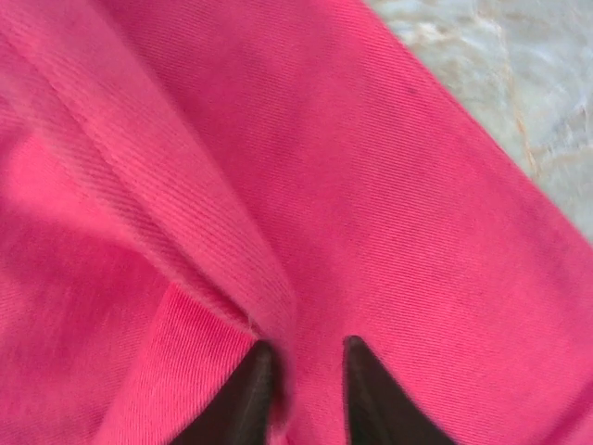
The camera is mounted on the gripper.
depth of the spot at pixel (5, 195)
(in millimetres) 133
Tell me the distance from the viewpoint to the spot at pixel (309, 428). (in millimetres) 153
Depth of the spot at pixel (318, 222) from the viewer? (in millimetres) 158
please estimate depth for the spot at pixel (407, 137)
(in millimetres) 160
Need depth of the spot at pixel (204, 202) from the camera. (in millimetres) 114
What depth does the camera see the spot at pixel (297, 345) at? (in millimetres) 154
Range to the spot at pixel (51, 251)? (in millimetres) 137
